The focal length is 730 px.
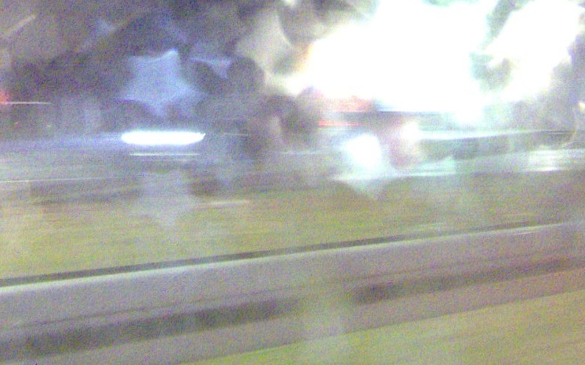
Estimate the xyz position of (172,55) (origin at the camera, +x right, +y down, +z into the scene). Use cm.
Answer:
(-1152, -1164, 6835)

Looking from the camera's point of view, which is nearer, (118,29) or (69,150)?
(69,150)

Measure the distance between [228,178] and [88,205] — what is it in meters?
1.93

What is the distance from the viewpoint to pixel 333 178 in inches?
410

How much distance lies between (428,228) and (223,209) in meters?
2.16

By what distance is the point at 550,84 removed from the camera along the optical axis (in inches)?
1331

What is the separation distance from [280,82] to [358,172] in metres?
16.9

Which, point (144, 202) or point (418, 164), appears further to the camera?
point (418, 164)

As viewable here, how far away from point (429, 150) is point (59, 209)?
569cm

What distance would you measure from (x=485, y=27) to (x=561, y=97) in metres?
5.44

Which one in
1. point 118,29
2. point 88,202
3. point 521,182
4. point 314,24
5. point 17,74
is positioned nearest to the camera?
point 88,202

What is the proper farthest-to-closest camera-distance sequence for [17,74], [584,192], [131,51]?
[131,51], [17,74], [584,192]

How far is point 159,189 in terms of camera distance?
28.1ft

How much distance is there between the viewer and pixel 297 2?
26815 mm

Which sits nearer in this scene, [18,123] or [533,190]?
[533,190]

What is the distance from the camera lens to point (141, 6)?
152ft

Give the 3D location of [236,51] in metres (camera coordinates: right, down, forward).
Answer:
(-5.62, -12.52, 71.53)

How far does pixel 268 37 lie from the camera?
1050 inches

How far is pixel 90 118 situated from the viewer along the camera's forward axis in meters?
24.4

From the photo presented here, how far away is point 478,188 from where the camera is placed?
9963mm

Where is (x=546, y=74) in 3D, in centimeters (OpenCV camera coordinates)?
(1132, -474, 3357)

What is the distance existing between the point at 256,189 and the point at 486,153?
14.7ft

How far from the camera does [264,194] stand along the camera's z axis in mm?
9068
